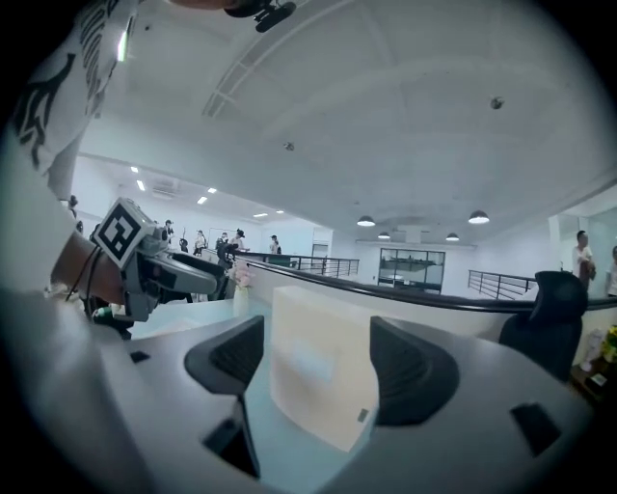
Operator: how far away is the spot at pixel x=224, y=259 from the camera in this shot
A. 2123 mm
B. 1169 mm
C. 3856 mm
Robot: B
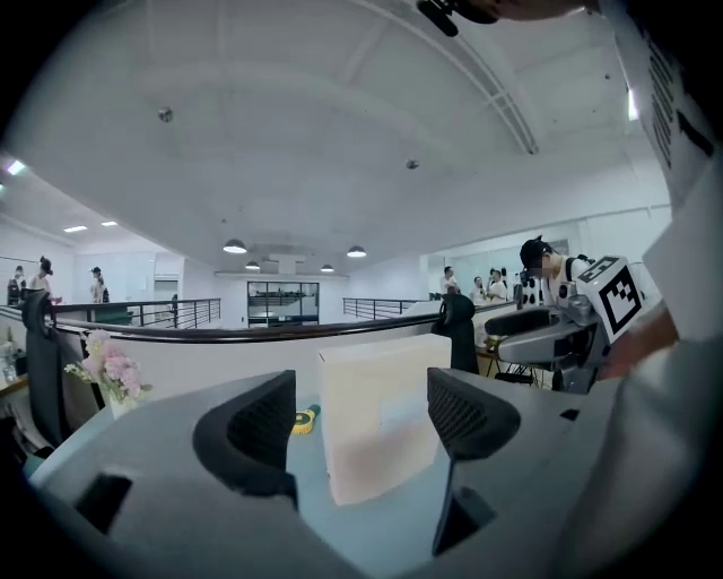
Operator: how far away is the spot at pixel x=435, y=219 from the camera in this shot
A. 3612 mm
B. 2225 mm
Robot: A
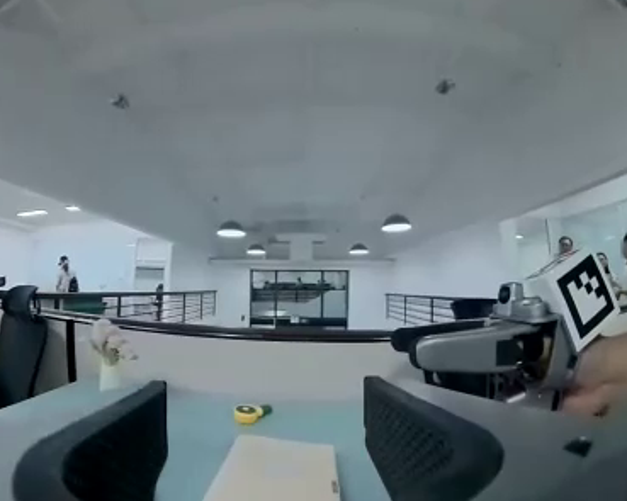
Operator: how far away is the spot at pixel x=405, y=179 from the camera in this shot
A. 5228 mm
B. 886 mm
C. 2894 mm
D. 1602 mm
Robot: A
